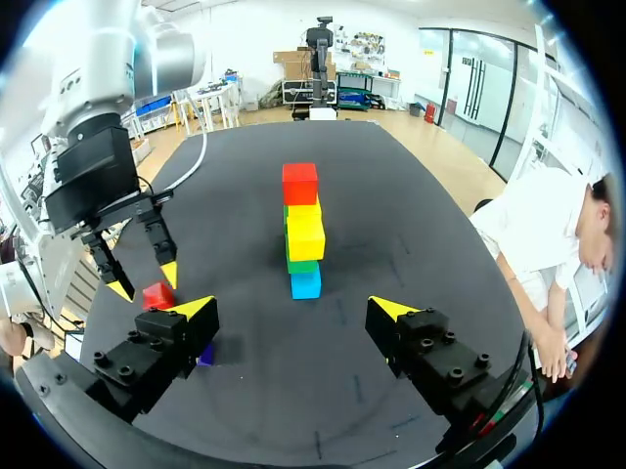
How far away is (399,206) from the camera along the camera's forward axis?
0.324 meters

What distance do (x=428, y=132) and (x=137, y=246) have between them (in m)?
3.882

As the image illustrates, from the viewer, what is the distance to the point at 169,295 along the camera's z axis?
0.670ft

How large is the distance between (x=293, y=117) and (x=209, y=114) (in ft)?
4.060

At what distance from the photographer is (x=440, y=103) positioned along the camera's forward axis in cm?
287.1

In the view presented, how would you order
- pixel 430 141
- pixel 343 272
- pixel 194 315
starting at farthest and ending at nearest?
pixel 430 141, pixel 343 272, pixel 194 315

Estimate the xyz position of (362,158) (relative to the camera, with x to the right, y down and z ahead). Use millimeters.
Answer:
(141, -157, 438)

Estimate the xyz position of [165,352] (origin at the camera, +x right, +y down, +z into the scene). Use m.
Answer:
(-0.046, 0.043, 0.050)

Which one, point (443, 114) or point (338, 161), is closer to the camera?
point (338, 161)

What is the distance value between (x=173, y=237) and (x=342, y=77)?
4153 mm

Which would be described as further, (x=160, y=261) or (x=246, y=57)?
(x=246, y=57)

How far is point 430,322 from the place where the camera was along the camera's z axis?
59 millimetres

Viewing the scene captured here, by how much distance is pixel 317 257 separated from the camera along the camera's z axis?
7.16 inches

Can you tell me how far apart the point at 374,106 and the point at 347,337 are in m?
4.339

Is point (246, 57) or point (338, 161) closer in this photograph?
point (338, 161)

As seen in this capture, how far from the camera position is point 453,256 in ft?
0.806

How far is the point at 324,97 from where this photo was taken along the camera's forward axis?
2.225 m

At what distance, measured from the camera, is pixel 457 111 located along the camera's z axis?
2.691m

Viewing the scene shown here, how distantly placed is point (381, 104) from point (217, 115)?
10.501ft

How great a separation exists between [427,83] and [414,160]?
4.475 meters

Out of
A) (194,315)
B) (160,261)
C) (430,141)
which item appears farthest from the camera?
(430,141)

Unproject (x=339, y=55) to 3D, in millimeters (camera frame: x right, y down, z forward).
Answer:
(750, -3262, 2835)

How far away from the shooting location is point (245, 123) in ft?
9.348
